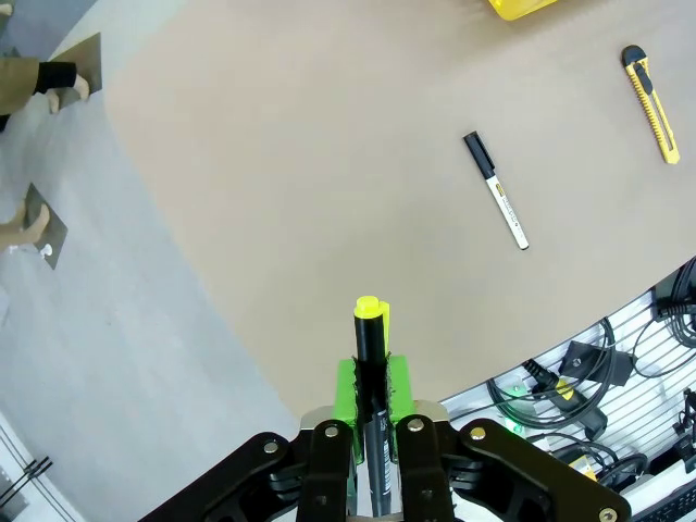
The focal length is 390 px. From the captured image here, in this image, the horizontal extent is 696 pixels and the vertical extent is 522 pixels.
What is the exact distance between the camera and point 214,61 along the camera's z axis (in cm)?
40.5

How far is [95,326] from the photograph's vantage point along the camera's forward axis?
1.685m

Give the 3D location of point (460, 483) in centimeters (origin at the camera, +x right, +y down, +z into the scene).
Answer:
(3.2, 6.1, 9.6)

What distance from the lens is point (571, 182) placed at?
0.378 metres

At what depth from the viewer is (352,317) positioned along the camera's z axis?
1.522ft

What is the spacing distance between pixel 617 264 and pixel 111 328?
1966 mm

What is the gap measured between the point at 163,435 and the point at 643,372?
6.907ft

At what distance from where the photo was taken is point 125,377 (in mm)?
1743

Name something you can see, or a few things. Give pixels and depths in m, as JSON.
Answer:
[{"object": "pen", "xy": [369, 326], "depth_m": 0.136}]

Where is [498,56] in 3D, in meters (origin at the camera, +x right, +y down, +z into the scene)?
(0.161, -0.221, 0.355)

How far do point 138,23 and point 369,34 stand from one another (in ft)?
4.633

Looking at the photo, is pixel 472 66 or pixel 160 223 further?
pixel 160 223

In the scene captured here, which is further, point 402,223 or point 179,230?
point 179,230

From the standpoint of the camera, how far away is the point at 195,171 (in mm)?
447

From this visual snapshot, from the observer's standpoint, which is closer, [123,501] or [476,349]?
[476,349]

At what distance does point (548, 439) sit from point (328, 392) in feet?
1.372

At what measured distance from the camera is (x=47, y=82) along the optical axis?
115.1cm

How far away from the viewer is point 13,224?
4.815ft
